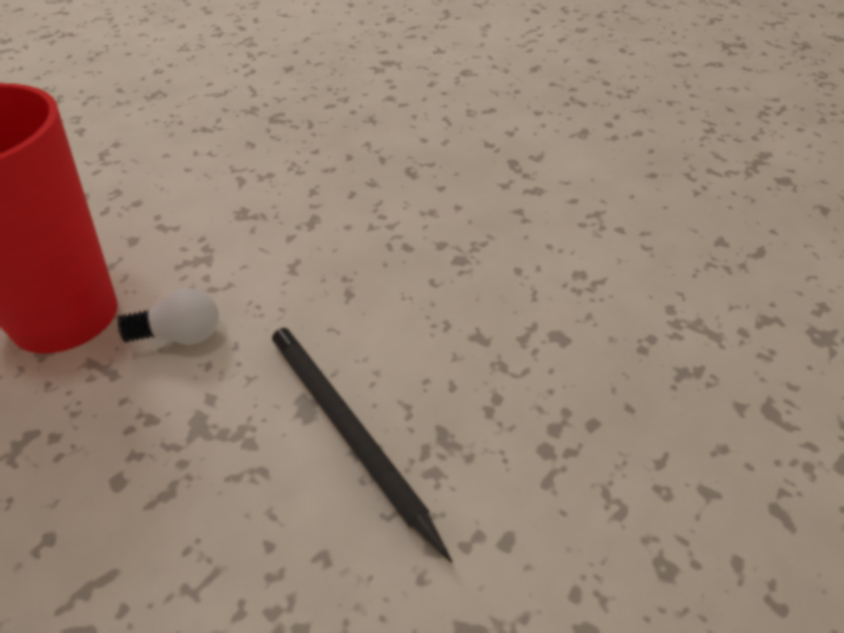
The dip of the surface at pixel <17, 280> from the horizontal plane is 84°.
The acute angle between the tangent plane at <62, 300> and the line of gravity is 6°.
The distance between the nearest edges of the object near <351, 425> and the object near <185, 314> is 2.7 cm.
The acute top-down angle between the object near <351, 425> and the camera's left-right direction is 55°.
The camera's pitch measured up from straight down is 44°.
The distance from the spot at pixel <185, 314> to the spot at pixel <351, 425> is 9.4 cm.
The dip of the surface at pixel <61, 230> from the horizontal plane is 84°.
